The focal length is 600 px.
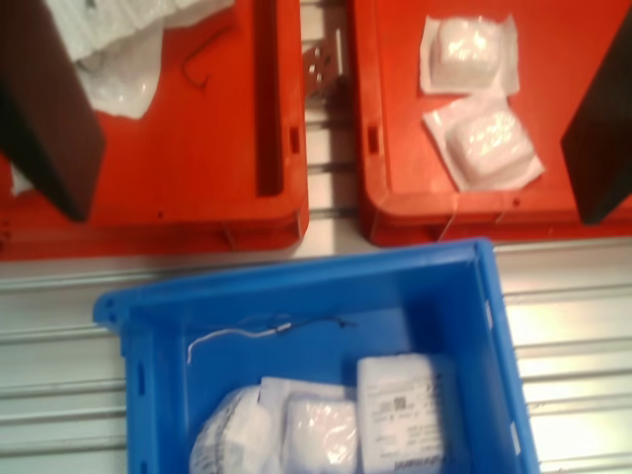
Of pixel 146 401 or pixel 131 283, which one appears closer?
pixel 146 401

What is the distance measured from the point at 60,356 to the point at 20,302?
5.5 cm

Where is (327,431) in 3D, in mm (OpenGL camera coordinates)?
(7, -133, -403)

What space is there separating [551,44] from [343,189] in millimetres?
221

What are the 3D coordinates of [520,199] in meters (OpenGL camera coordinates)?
(0.136, 0.020, -0.402)

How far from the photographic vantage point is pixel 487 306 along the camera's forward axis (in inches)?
13.51

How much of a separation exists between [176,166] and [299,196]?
140 millimetres

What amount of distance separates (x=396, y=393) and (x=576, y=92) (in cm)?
29.6

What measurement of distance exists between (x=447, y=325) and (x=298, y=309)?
0.348 ft

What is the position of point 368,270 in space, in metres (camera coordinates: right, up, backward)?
(0.030, -0.023, -0.347)

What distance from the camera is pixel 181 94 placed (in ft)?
1.695

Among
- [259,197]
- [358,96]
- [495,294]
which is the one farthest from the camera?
[259,197]

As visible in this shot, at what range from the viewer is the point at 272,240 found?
1.495 ft

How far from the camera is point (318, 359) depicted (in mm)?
446

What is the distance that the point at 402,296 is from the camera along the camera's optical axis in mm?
424

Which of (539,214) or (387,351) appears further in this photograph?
(387,351)

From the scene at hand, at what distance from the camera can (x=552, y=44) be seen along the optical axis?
52.2cm

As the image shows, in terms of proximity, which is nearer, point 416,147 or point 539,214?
point 539,214

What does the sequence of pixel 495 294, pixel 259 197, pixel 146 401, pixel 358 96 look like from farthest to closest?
pixel 259 197 → pixel 358 96 → pixel 146 401 → pixel 495 294

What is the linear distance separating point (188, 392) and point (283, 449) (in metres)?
0.085

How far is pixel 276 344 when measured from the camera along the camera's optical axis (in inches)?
17.72

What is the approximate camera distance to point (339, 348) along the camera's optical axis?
448 mm

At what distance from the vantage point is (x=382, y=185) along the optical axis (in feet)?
1.341
